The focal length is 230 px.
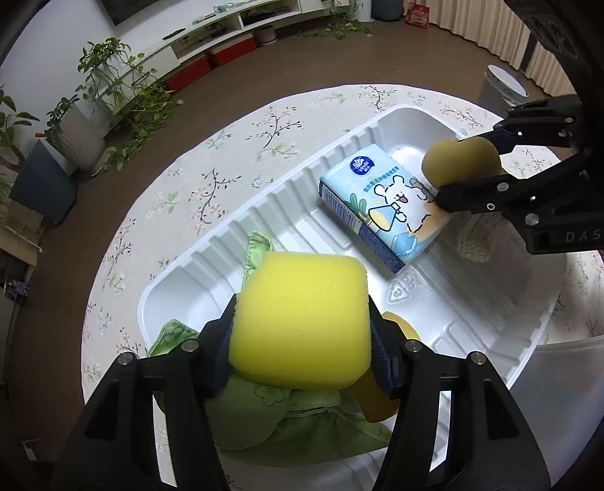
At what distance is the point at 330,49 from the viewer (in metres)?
1.122

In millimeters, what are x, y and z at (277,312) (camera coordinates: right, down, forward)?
(-9, 29, 92)

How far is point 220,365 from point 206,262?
83mm

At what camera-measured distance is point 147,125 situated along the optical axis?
1029 millimetres

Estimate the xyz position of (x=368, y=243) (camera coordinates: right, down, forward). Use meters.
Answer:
(0.042, 0.002, 0.139)

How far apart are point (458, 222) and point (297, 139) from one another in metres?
0.152

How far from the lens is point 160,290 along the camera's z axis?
0.131 meters

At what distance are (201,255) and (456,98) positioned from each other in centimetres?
32.5

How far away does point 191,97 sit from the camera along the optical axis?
3.641ft

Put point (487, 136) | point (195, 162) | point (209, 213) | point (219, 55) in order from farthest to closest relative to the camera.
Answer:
point (219, 55), point (195, 162), point (209, 213), point (487, 136)

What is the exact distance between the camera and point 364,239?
0.460 ft

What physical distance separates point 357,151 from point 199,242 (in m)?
0.125

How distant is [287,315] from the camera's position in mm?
91

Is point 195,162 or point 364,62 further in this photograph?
point 364,62

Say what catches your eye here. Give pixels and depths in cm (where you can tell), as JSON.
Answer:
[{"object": "folded cloth", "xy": [302, 427]}, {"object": "sponge", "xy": [300, 321], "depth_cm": 8.9}]

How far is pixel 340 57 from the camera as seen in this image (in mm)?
1061

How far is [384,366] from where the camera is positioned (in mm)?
70

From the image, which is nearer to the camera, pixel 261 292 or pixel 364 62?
pixel 261 292
